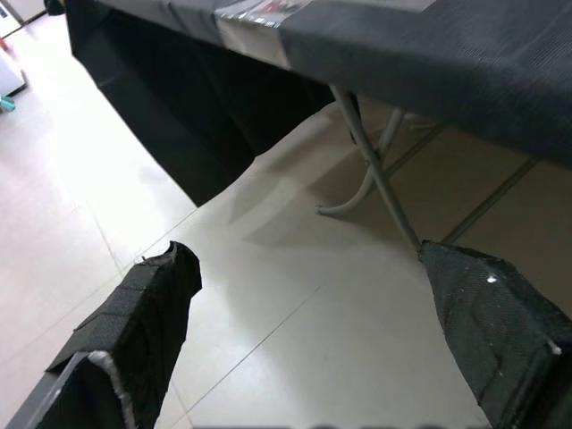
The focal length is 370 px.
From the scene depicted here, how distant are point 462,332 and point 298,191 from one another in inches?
39.48

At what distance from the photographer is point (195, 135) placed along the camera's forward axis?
0.834 meters

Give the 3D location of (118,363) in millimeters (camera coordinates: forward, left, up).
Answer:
(60, 29, -25)

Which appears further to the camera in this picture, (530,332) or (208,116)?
(208,116)

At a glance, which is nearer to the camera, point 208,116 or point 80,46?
point 80,46

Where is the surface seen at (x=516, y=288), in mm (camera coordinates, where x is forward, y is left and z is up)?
(68, -43, -14)

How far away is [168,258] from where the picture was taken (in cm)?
8.4

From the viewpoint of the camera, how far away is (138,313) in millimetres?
67

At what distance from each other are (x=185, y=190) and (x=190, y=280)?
87.0cm

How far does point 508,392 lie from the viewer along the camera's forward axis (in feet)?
0.220

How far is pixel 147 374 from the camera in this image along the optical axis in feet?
0.233

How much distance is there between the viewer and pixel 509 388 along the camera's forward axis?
0.067 m

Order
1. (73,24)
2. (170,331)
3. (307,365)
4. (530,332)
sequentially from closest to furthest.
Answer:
(530,332)
(170,331)
(73,24)
(307,365)

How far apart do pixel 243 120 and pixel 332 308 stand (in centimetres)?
49.7

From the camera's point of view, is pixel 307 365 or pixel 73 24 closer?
pixel 73 24

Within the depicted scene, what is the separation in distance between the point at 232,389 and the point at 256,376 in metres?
0.059

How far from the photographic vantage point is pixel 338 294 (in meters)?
0.832

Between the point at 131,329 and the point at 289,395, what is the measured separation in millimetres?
763

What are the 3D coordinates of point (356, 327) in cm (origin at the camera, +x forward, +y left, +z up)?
(77.9, -14.4, -24.5)

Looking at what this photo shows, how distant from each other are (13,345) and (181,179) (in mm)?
739

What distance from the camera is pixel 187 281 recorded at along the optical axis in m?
0.094

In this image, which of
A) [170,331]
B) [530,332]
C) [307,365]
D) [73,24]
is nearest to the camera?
[530,332]

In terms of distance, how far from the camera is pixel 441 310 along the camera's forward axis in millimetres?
93
